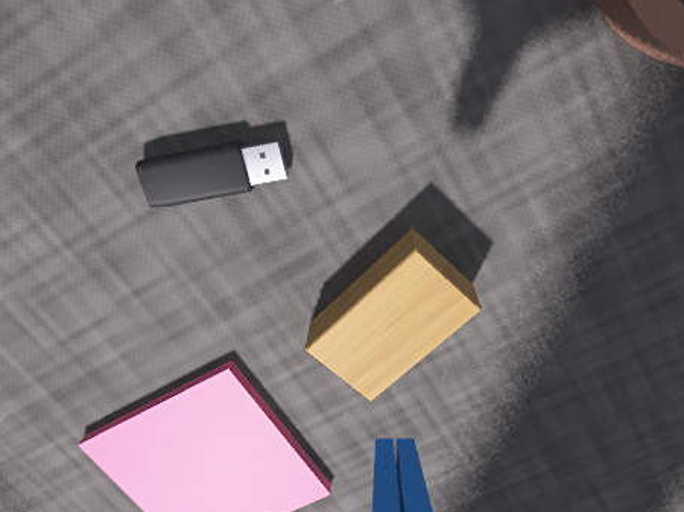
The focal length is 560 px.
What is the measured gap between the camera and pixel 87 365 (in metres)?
0.219

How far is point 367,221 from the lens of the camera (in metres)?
0.190

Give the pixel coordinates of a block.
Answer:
[392,316]

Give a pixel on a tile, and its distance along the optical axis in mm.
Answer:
[207, 461], 229 mm

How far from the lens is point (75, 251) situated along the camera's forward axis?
0.654ft

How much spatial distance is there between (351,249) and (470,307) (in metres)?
0.045

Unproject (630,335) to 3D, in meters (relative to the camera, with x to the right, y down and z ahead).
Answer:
(0.107, 0.029, 0.204)

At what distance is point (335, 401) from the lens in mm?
222

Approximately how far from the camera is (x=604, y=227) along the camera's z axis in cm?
18.7

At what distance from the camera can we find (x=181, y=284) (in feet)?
0.667

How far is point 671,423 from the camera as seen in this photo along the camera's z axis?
220 mm

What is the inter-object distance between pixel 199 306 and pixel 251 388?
1.52 inches

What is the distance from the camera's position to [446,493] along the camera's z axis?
0.239 meters

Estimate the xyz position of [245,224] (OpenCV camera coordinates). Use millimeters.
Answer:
(-33, -11, 192)

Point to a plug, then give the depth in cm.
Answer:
[210, 172], 17.7 cm
